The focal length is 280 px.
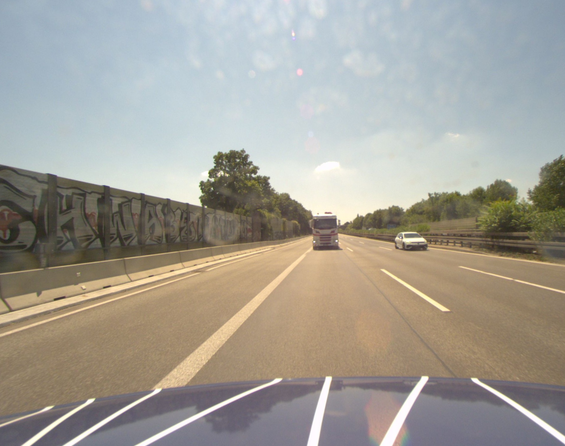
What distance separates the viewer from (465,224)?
5626 cm

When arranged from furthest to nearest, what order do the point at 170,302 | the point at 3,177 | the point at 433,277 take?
1. the point at 433,277
2. the point at 3,177
3. the point at 170,302

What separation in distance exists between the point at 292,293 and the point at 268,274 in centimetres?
410

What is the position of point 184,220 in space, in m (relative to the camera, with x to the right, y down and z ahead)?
(-5.24, -0.07, 16.90)

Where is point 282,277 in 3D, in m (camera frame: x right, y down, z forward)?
(0.08, 2.10, 10.91)

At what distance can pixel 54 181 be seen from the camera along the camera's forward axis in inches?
374

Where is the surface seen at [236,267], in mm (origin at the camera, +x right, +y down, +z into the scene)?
(-2205, 2292, 14845)

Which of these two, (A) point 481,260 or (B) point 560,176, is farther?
(B) point 560,176

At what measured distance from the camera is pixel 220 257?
1817cm

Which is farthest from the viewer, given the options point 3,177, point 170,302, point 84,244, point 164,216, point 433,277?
point 164,216

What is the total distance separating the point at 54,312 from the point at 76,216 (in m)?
4.00

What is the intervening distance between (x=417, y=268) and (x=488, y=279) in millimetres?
3657

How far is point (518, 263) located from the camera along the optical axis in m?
11.8

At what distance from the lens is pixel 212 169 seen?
3911 cm

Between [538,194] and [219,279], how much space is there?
59.9 metres

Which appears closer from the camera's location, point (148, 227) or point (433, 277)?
point (433, 277)

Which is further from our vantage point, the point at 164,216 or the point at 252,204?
the point at 252,204

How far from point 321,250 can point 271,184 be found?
96.9 feet

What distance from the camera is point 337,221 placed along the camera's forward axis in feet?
96.4

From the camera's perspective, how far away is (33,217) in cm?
891

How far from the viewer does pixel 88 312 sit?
23.9ft

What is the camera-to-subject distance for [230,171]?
37014 millimetres

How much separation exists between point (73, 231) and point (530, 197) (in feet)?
197
